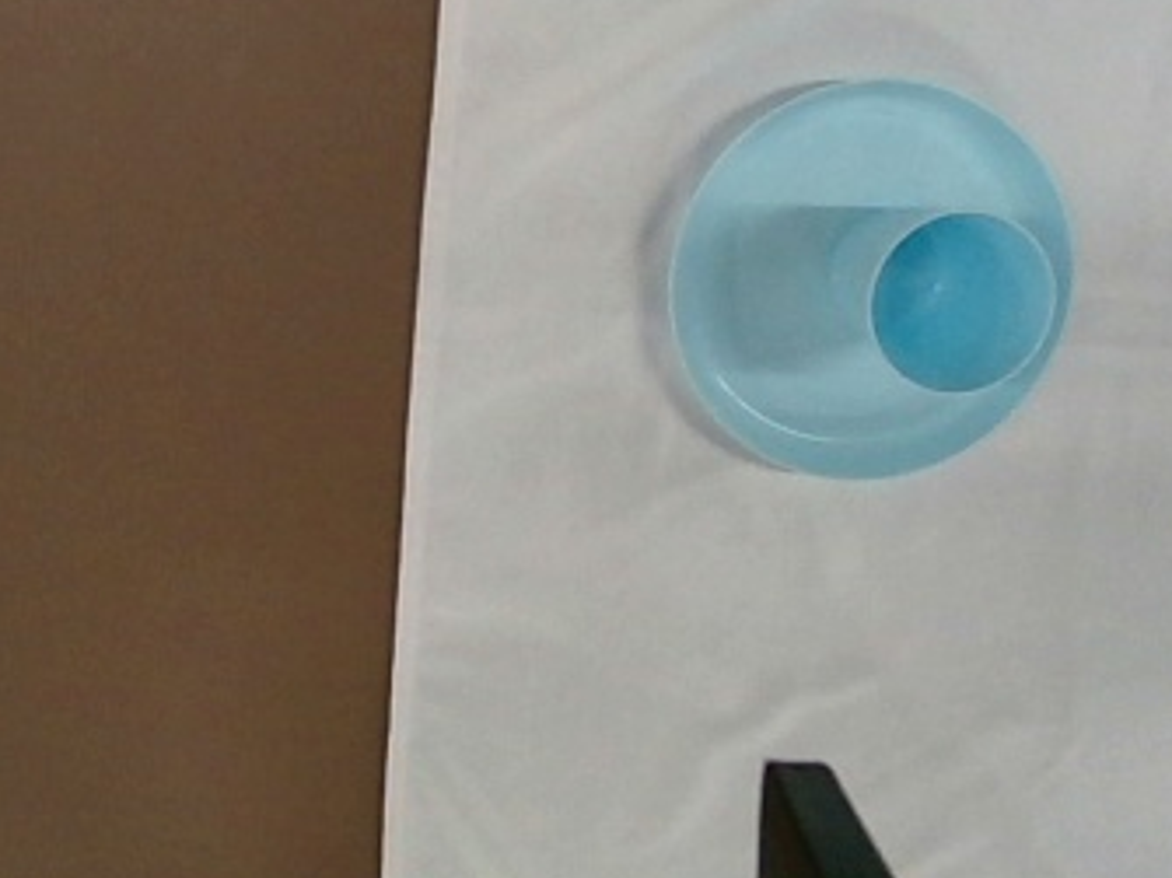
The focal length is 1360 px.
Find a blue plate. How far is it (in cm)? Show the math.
Position in the image: (879, 138)
Opposite edges: (871, 82), (871, 477)
Span in the image = 477 − 82 = 395 px
Physical span ≈ 18.4 cm
Depth = focal length × physical span / span in the image = 1360 × 18.4 / 395 = 63.4 cm
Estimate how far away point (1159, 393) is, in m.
0.644
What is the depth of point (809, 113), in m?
0.607
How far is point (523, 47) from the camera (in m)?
0.602
